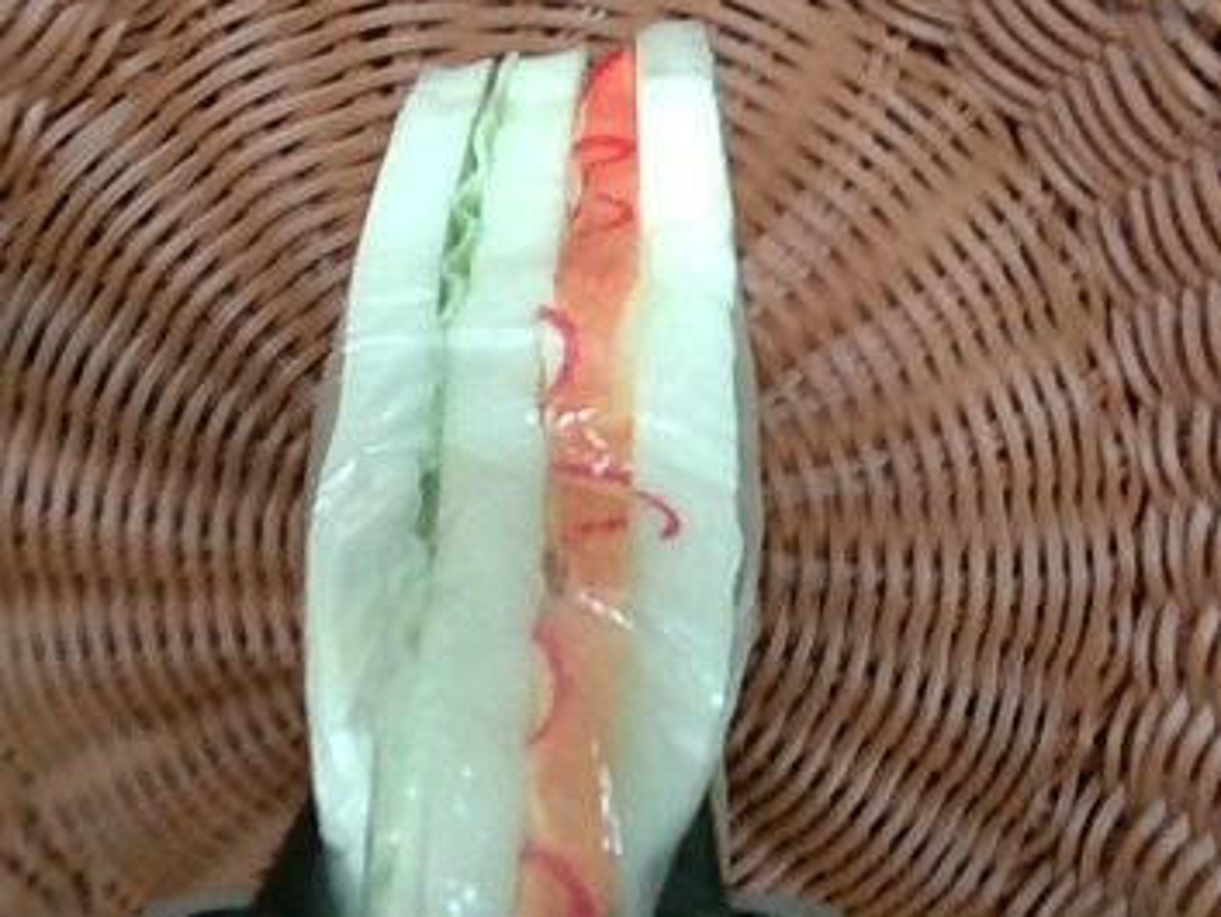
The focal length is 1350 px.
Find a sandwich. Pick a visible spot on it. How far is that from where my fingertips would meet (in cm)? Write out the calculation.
Where the fingertips would meet: pixel (518, 832), depth ≈ 16.3 cm
Sandwich: pixel (537, 562), depth ≈ 15.5 cm
Ahead = object depth - fingertip depth = 15.5 - 16.3 = -0.8 cm
Right of the fingertips ≈ 0.3 cm
Down from the fingertips ≈ -3.4 cm
Straight-line distance = √(ahead² + right² + down²) = √((-0.8)² + 0.3² + (-3.4)²) = 3.5 cm
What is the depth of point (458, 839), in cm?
14.0
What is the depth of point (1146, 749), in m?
0.233
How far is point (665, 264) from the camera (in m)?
0.175
